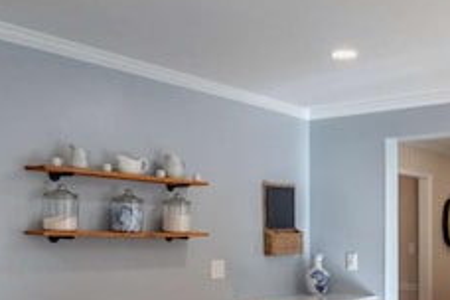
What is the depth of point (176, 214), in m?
3.859
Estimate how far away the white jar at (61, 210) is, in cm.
327.1
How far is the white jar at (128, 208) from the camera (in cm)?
357.6
